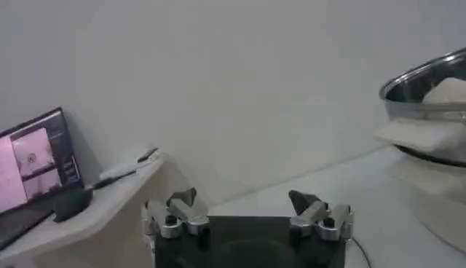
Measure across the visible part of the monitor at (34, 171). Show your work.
Actual size ≈ 22.8 cm
Endpoints: (19, 125), (43, 197)
Apparent size = √((43 - 19)² + (197 - 125)²) = 76 px
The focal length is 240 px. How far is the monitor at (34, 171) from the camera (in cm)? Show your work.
Depth = focal length · actual size / apparent size = 240 · 22.8 / 76 = 72.0 cm
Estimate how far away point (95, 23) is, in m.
0.640
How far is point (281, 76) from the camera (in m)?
0.624
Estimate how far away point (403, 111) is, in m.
0.295
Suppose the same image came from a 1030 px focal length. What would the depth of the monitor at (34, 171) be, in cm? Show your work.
Depth = focal length · actual size / apparent size = 1030 · 22.8 / 76 = 309.0 cm
